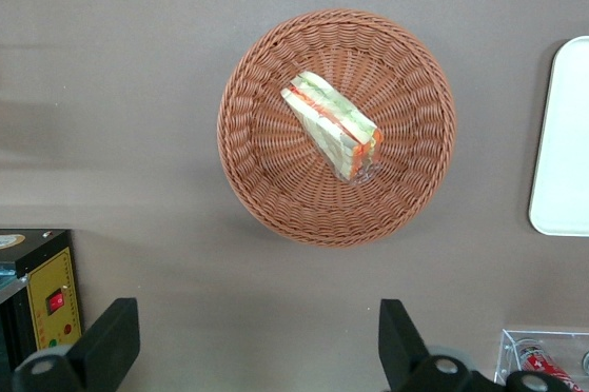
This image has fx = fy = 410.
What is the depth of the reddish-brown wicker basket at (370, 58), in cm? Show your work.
Actual span ≈ 29.1 cm
Edges: (336, 10), (336, 246)
Span in pixels = 246 - 10 = 236 px
Distance from the camera = focal length × actual span / span in pixels = 410 × 29.1 / 236 = 50.6 cm
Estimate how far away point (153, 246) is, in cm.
60.3
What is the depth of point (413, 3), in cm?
51.6
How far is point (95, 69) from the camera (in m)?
0.550
